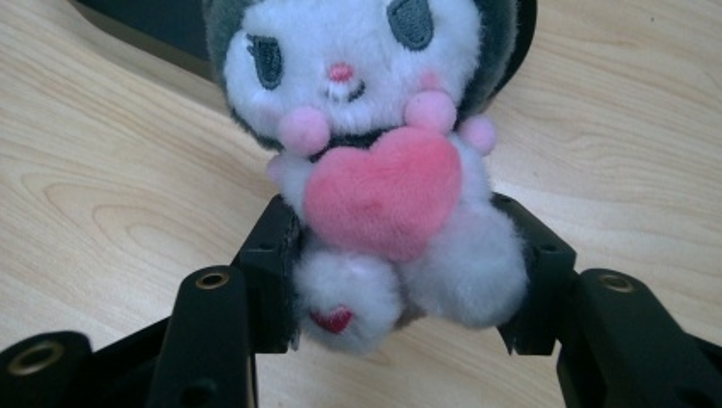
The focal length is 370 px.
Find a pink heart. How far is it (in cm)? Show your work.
Location: (383, 191)
Edge pixels: (316, 171), (453, 206)
Span in the image = √((453 - 316)² + (206 - 171)²) = 141 px
Physical span ≈ 2.8 cm
Distance from the camera = focal length × physical span / span in the image = 370 × 2.8 / 141 = 7.3 cm
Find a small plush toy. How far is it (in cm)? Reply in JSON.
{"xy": [360, 80], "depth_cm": 7.4}
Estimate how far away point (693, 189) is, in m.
0.205
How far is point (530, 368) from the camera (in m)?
0.183
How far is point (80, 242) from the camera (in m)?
0.192
